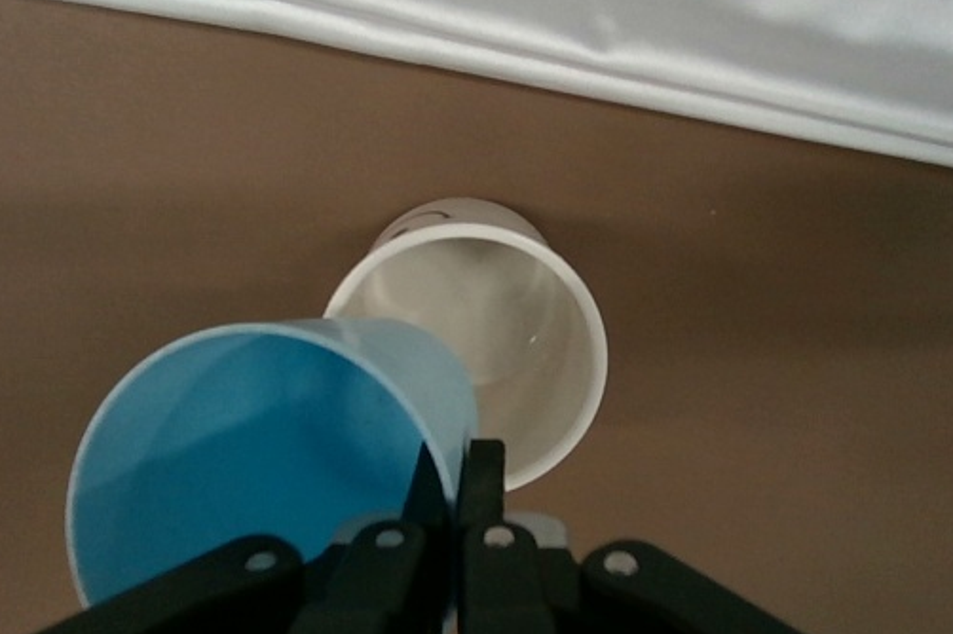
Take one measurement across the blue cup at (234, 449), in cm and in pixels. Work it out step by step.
Real span ≈ 8.5 cm
Endpoints: (68, 483), (474, 402)
Apparent span = √((474 - 68)² + (483 - 402)²) = 414 px
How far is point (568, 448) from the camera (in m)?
0.24
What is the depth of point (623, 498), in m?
0.34
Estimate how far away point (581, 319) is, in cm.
25.0
